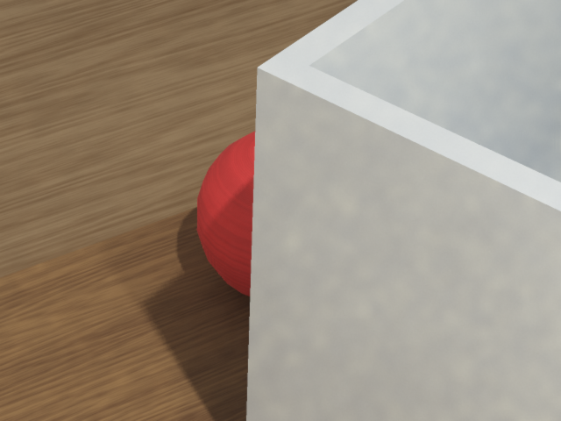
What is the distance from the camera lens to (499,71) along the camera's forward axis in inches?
23.92

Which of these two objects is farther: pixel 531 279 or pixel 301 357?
pixel 301 357

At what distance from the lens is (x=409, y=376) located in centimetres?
51.8

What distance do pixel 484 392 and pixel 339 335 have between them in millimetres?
54

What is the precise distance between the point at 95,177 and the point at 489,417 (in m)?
1.76

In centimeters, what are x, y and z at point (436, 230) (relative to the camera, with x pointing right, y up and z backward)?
(4.4, -0.6, -48.0)

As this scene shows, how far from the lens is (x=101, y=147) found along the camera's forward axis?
2287 millimetres

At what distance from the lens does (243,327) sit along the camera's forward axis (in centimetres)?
66.0

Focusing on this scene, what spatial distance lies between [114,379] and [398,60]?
0.18 metres

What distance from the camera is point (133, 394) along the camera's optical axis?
2.064 feet

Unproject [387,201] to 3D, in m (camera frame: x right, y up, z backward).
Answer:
(0.031, 0.003, -0.487)

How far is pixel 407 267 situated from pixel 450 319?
2.0 centimetres

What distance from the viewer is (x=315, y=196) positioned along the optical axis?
506 mm

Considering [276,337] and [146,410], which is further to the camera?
[146,410]

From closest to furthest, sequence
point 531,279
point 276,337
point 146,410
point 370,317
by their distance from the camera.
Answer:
1. point 531,279
2. point 370,317
3. point 276,337
4. point 146,410

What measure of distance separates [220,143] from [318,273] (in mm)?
1788

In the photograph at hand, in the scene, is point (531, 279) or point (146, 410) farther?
point (146, 410)

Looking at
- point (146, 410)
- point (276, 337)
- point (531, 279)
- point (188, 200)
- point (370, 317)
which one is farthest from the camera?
point (188, 200)

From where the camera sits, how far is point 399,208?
1.591ft

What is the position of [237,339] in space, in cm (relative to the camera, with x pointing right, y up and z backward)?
(-1.7, -5.0, -65.4)

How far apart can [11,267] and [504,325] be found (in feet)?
5.43

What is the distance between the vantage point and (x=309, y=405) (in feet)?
1.83

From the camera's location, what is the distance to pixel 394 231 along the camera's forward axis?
0.49m
